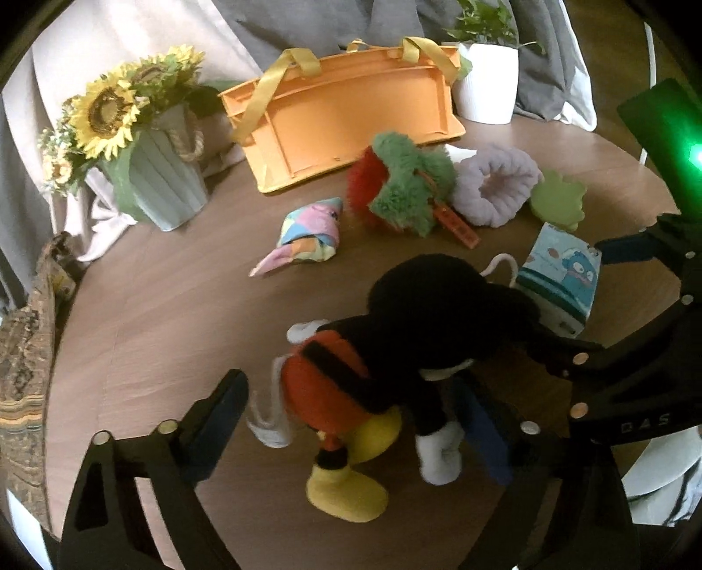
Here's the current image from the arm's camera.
Check whether the distance from the camera to the table located at (154, 307) exceeds 39 centimetres. Answer yes or no.

no

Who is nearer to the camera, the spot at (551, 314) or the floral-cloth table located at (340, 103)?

can't see any floral-cloth table

